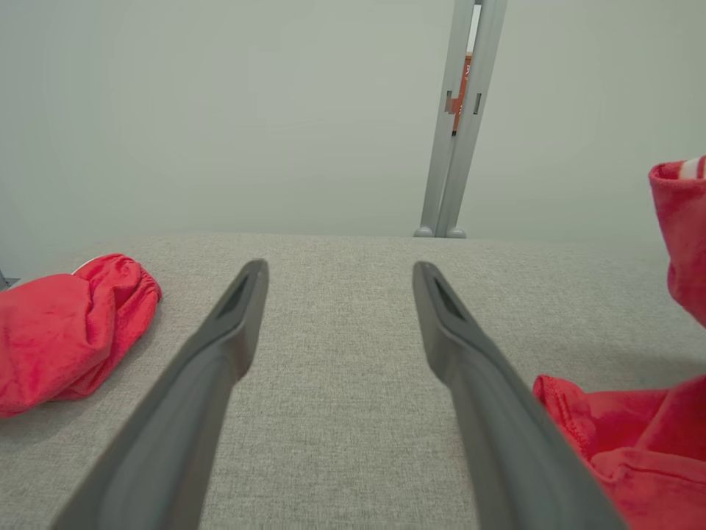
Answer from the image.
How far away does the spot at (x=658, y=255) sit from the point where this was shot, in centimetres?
about 43.9 cm
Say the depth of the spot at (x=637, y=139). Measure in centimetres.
about 66.5 cm
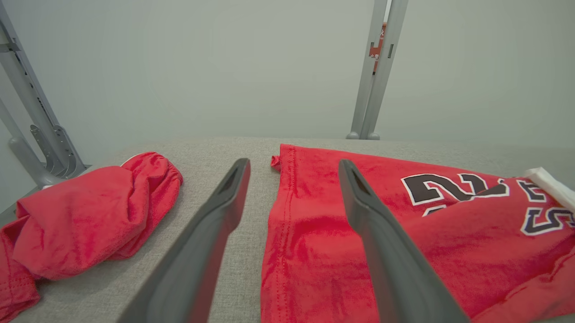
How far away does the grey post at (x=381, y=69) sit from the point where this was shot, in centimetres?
about 59.6 cm
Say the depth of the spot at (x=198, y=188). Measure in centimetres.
about 26.6 cm
